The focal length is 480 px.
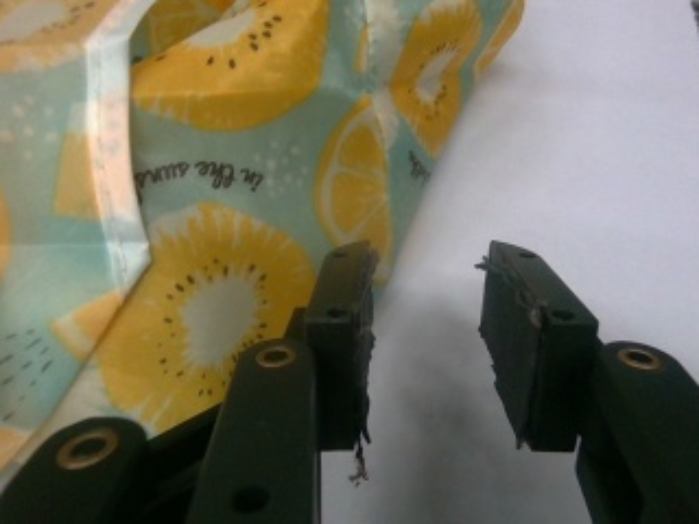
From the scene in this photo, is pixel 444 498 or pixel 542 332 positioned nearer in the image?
pixel 542 332

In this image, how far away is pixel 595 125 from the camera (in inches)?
6.61

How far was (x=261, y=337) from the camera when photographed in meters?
0.10

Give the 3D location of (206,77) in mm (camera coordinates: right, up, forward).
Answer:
(-28, 37, 96)

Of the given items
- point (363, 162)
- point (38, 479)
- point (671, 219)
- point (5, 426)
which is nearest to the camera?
point (38, 479)

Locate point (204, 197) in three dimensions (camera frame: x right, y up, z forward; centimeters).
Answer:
(-2.9, 1.3, 9.9)

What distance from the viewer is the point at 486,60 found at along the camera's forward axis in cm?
16.5

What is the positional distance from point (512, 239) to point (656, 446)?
9.6 cm

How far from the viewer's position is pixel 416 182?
0.13 metres

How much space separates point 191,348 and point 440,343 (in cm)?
6.2

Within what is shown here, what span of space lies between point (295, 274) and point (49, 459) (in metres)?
0.06

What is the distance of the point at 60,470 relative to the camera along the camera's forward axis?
54 mm

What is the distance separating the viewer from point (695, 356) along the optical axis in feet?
0.38

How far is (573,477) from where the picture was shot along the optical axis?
10.3 centimetres

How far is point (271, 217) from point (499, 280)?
0.165 ft

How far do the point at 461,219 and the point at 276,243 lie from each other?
6.6 cm

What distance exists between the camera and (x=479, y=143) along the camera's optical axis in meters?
0.17

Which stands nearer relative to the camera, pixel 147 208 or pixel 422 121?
pixel 147 208

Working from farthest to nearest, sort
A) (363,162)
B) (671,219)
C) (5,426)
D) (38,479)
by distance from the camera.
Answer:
(671,219) → (363,162) → (5,426) → (38,479)

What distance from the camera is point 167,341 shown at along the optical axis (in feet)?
0.31

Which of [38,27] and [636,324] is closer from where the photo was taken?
[38,27]

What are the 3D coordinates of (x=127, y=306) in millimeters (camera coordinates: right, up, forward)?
(-42, -8, 92)

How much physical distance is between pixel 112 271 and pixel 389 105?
0.07 metres
